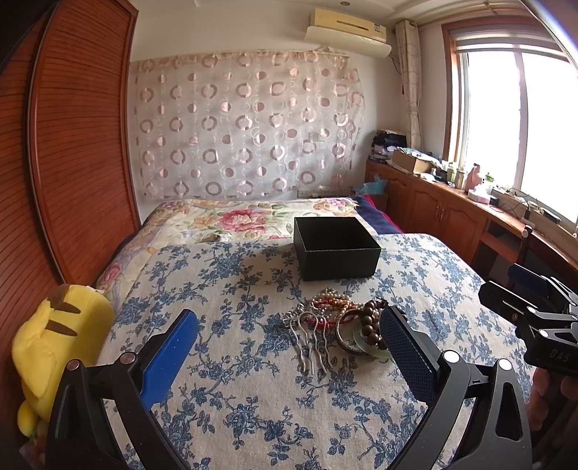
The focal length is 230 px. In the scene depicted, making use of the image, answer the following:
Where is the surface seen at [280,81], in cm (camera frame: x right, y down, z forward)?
(-8.2, -143.7, 174.9)

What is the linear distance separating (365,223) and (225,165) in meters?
1.416

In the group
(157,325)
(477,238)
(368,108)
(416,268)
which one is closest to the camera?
(157,325)

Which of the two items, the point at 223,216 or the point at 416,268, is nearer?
the point at 416,268

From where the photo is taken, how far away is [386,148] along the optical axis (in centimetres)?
199.6

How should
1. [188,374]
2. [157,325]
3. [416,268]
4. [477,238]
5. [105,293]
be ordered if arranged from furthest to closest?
[477,238], [105,293], [416,268], [157,325], [188,374]

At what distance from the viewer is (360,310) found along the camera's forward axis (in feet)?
0.889

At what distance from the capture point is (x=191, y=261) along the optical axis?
15.42 inches

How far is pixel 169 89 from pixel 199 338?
2.219 meters

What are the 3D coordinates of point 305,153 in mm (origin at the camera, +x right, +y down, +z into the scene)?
(160, -801, 2121)

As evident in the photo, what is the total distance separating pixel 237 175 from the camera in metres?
2.090

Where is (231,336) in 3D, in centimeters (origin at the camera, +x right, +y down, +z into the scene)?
(-7.1, 12.5, 25.3)

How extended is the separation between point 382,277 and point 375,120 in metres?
2.274

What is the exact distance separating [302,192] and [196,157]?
44.03 inches

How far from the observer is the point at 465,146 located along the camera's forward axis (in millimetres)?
1487

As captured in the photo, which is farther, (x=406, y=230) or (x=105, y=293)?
(x=406, y=230)

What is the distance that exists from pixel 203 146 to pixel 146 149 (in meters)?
0.594

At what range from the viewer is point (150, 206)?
200.6cm

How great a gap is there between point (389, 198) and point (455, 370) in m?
2.141

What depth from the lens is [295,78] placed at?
175.2cm

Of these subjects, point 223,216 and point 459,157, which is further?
point 459,157

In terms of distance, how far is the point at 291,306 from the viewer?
0.304 metres

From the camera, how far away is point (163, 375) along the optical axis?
2.52 inches
